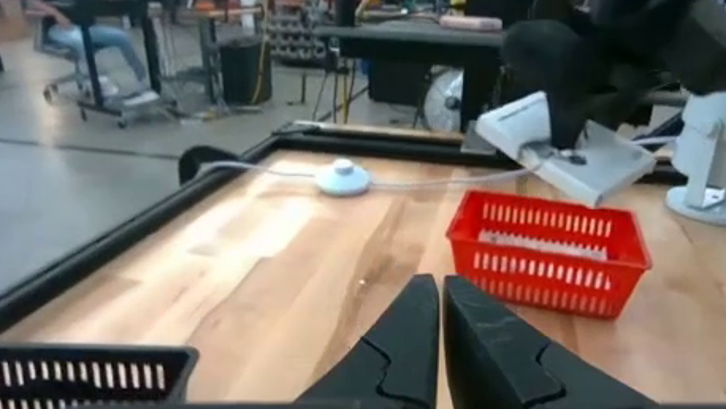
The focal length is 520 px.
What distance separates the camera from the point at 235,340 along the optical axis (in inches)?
15.78

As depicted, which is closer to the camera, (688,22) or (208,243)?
(688,22)

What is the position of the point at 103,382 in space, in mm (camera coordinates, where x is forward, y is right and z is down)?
(295, -145, 100)

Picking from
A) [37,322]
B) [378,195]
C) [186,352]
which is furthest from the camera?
[378,195]

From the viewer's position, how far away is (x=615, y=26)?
315 millimetres

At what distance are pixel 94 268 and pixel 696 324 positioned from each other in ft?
1.746

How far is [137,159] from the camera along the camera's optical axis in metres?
2.879

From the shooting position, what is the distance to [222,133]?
326.3 centimetres

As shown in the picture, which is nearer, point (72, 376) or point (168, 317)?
point (72, 376)

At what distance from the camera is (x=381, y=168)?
2.429 ft

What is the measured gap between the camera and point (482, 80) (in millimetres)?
1041

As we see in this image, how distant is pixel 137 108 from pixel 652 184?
3486 millimetres

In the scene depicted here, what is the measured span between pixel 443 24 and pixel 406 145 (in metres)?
0.516

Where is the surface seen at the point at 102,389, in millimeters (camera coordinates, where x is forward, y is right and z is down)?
(295, -146, 104)

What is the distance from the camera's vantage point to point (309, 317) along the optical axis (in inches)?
16.63

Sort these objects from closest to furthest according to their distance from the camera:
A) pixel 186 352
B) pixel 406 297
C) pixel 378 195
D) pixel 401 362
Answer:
pixel 401 362
pixel 406 297
pixel 186 352
pixel 378 195

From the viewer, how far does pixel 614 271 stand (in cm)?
38.0

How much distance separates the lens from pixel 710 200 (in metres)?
0.596

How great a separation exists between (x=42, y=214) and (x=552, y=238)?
7.651ft

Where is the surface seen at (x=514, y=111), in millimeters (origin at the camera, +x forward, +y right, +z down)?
(416, 125, -76)

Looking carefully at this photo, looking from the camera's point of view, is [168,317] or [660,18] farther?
[168,317]

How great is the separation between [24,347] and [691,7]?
0.435m

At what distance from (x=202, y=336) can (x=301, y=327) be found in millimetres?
77
